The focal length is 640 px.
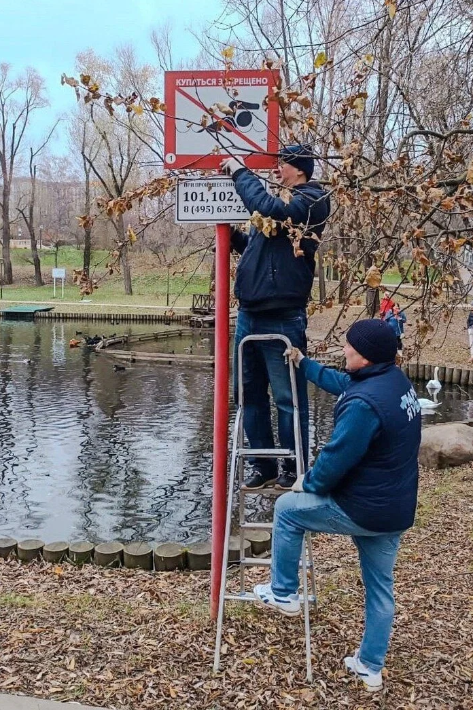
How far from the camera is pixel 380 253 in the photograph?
13.6 feet

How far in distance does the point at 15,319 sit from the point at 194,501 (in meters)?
27.8

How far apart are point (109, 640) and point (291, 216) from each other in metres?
2.71

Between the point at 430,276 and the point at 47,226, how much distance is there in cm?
6581

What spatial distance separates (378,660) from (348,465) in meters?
1.14

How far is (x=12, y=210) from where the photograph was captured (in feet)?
223

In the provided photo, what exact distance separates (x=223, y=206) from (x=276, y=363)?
966 millimetres

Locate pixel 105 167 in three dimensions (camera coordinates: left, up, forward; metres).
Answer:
(9.81, 14.08, 48.30)

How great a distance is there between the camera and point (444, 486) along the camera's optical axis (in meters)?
7.89

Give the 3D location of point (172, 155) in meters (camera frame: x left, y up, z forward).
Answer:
(0.37, 1.16, 3.75)

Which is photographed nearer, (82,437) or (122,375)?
(82,437)

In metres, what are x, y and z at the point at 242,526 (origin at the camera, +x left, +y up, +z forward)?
(-0.04, -0.95, 3.58)

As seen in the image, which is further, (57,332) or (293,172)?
(57,332)

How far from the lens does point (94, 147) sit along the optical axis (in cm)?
4761

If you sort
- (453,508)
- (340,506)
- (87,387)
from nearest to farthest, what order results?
1. (340,506)
2. (453,508)
3. (87,387)

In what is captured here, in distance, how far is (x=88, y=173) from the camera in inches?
1893

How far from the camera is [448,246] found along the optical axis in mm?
3611

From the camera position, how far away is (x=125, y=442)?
38.9ft

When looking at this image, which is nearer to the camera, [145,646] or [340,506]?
[340,506]

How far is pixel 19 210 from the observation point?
165 ft

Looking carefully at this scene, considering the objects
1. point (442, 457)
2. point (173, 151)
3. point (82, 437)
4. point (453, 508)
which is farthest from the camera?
point (82, 437)

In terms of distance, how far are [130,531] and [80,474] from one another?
8.15 feet

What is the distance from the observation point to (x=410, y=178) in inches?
163
